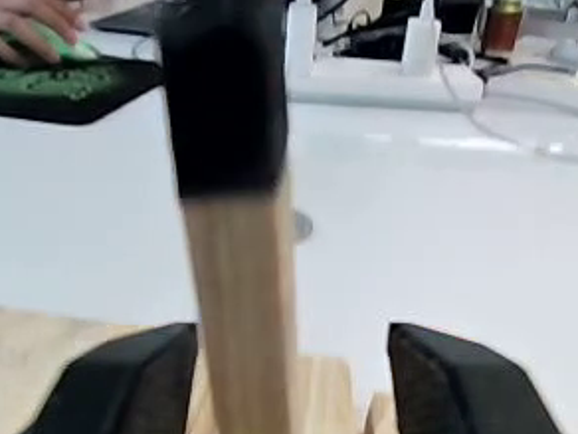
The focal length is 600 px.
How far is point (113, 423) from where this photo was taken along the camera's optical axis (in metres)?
0.066

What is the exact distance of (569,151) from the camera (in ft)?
1.760

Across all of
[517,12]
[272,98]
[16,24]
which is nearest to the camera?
[272,98]

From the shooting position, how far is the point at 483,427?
0.065m

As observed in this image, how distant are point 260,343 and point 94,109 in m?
0.555

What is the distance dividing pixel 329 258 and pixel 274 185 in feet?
0.893

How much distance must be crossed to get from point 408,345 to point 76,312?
0.210 meters

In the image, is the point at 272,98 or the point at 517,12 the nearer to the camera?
the point at 272,98

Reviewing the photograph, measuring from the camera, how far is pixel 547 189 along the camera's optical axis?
17.81 inches

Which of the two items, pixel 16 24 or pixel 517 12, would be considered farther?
pixel 517 12

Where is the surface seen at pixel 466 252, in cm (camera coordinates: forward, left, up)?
(34.7, -10.1, -2.1)

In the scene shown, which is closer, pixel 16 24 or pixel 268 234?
pixel 268 234

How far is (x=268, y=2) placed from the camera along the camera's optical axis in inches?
2.09

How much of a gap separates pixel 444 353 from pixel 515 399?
0.52 inches

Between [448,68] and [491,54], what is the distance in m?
0.273

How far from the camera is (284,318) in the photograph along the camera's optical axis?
63mm

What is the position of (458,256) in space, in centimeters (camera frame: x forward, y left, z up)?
(34.1, -9.5, -2.3)

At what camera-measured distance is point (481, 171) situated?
1.581ft

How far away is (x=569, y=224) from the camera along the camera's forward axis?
1.293 ft

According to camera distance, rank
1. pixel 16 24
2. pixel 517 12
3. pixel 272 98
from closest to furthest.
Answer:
1. pixel 272 98
2. pixel 16 24
3. pixel 517 12

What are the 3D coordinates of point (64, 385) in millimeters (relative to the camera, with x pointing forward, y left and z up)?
(72, 28, -21)

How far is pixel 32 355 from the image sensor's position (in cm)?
19.6

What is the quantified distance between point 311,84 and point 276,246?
1.990 ft
